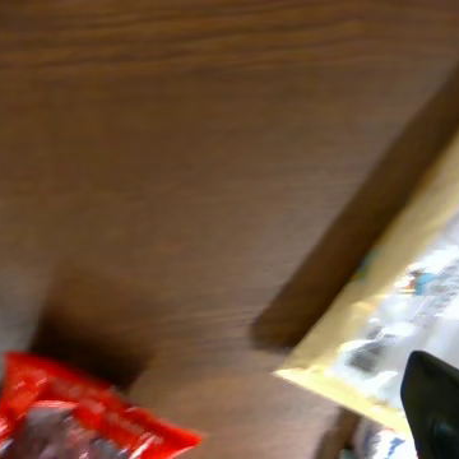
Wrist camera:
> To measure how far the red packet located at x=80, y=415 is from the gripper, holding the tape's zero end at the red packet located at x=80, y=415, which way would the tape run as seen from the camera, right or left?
right
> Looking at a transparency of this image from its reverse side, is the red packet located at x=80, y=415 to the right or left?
right
